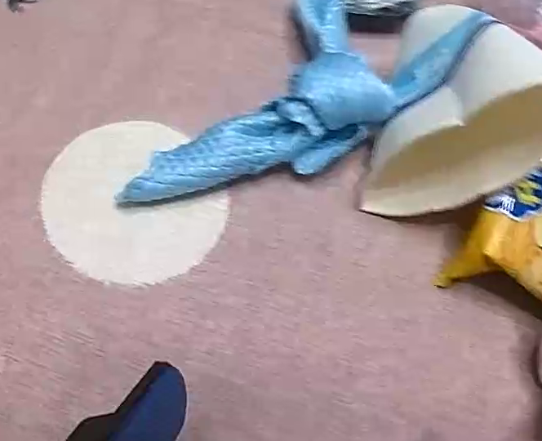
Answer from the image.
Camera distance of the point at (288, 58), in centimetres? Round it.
23 centimetres
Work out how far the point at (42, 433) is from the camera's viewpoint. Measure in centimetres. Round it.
13 centimetres
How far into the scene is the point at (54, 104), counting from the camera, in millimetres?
194 millimetres
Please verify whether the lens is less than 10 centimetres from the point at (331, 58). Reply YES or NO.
NO
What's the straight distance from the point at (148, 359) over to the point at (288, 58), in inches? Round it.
6 inches
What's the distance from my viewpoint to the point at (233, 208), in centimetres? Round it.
18 centimetres
